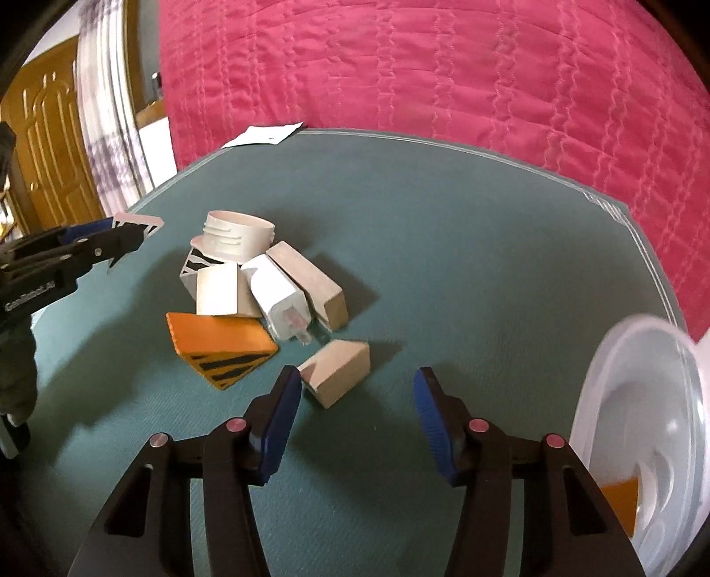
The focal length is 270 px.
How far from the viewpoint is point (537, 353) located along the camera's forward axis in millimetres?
136

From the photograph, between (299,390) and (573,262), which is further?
(573,262)

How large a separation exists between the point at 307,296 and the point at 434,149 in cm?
34.0

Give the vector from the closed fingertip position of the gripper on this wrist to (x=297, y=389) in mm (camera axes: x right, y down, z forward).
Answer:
(-25, 0, -24)

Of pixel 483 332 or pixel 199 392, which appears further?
pixel 483 332

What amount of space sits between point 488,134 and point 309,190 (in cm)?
31.9

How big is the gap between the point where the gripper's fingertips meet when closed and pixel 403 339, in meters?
0.04

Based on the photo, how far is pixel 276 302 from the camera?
0.13 m

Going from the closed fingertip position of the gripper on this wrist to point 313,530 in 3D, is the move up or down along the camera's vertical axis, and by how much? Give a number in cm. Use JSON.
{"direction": "down", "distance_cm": 6.2}

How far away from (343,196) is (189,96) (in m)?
0.70

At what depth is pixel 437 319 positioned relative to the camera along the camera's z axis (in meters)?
0.16

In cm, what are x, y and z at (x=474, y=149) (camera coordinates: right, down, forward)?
(19.0, -24.1, 36.2)

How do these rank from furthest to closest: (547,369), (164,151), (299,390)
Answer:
(164,151)
(547,369)
(299,390)

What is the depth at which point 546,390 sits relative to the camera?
120 millimetres

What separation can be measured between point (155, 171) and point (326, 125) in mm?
1581

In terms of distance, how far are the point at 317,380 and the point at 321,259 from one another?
0.348ft

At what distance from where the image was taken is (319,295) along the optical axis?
13.7 cm

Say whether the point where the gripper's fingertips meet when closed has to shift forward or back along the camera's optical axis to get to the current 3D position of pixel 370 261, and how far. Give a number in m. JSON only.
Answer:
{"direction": "forward", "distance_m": 0.064}

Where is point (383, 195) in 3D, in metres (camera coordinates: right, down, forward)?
(0.027, -0.104, 0.258)

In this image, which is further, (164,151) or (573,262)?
(164,151)

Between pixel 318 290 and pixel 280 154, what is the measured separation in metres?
0.33

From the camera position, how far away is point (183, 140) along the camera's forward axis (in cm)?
62.0

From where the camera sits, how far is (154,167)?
1259mm

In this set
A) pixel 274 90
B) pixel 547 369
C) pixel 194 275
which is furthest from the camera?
pixel 274 90

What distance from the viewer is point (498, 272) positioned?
18.2 cm

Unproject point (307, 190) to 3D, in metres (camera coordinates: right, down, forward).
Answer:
(-0.052, -0.117, 0.274)

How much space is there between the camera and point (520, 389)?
12.4 centimetres
